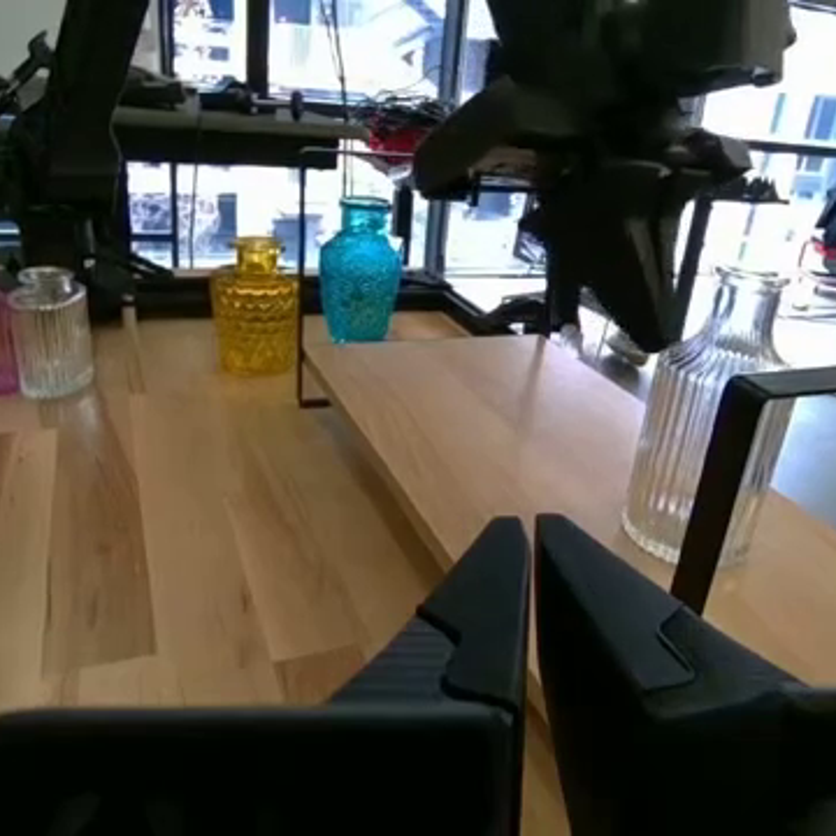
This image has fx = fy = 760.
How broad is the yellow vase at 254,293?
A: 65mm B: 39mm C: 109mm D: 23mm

A

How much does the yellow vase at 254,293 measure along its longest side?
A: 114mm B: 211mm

A

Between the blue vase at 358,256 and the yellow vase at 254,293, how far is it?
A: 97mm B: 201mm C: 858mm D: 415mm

A

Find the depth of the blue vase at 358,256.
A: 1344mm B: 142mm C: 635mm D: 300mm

C

